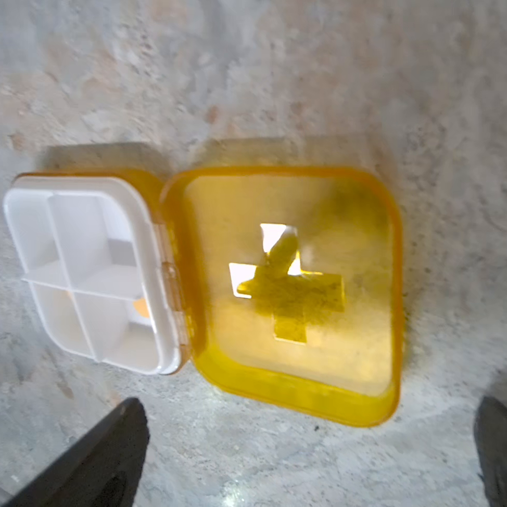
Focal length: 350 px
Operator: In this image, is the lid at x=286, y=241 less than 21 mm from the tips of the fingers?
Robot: no
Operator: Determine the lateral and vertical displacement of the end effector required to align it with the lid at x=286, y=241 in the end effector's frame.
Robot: left by 6 mm and up by 33 mm
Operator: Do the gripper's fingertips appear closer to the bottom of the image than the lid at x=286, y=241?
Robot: yes
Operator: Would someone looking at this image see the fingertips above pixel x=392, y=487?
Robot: yes
